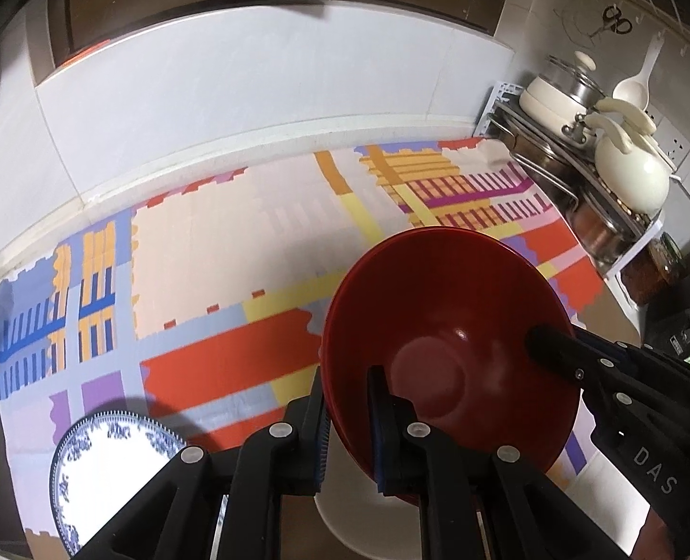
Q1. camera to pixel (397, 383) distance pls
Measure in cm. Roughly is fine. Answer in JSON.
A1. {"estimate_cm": 14}

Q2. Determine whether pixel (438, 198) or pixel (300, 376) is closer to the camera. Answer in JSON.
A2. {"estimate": "pixel (300, 376)"}

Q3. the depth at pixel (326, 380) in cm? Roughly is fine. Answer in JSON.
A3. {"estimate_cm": 9}

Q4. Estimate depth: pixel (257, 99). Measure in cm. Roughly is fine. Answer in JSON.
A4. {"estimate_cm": 33}

